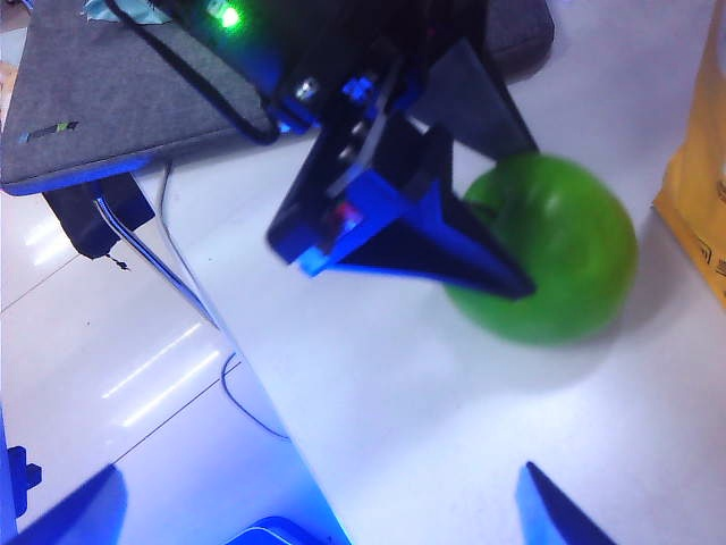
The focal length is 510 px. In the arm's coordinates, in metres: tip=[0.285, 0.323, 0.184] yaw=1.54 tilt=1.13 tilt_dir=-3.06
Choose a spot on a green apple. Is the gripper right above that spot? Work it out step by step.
Green apple: pixel (555, 266)
Spot straight below the gripper: below the image
Error right in the image ≈ 0.061 m
Error up in the image ≈ 0.092 m
Image right, in the arm's axes = (cos(yaw), sin(yaw)) = (cos(1.54), sin(1.54)) = (0.031, 1.000)
Image up, in the arm's axes = (-sin(yaw), cos(yaw)) = (-1.000, 0.031)
Move = error right × image right + error up × image up = 0.061 × (0.031, 1.000) + 0.092 × (-1.000, 0.031) = (-0.090, 0.064) m
Goal = tip + move = (0.285, 0.323) + (-0.090, 0.064) = (0.195, 0.387) m
Length of the move = √((-0.090)² + 0.064²) = 0.110 m
Lined up (within 0.02 m)? 0.110 ≥ 0.02, so no
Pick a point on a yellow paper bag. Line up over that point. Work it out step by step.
Yellow paper bag: pixel (697, 216)
Spot straight below the gripper: below the image
Error right in the image ≈ 0.121 m
Error up in the image ≈ 0.117 m
Image right, in the arm's axes = (cos(yaw), sin(yaw)) = (cos(1.54), sin(1.54)) = (0.031, 1.000)
Image up, in the arm's axes = (-sin(yaw), cos(yaw)) = (-1.000, 0.031)
Move = error right × image right + error up × image up = 0.121 × (0.031, 1.000) + 0.117 × (-1.000, 0.031) = (-0.113, 0.125) m
Goal = tip + move = (0.285, 0.323) + (-0.113, 0.125) = (0.172, 0.448) m
Length of the move = √((-0.113)² + 0.125²) = 0.169 m
Lined up before the move (within 0.02 m)? 0.169 ≥ 0.02, so no
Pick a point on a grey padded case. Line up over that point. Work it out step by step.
Grey padded case: pixel (112, 90)
Spot straight below the gripper: below the image
Error right in the image ≈ -0.222 m
Error up in the image ≈ 0.300 m
Image right, in the arm's axes = (cos(yaw), sin(yaw)) = (cos(1.54), sin(1.54)) = (0.031, 1.000)
Image up, in the arm's axes = (-sin(yaw), cos(yaw)) = (-1.000, 0.031)
Move = error right × image right + error up × image up = -0.222 × (0.031, 1.000) + 0.300 × (-1.000, 0.031) = (-0.307, -0.213) m
Goal = tip + move = (0.285, 0.323) + (-0.307, -0.213) = (-0.022, 0.110) m
Length of the move = √((-0.307)² + (-0.213)²) = 0.374 m
Lined up before the move (within 0.02 m)? 0.374 ≥ 0.02, so no
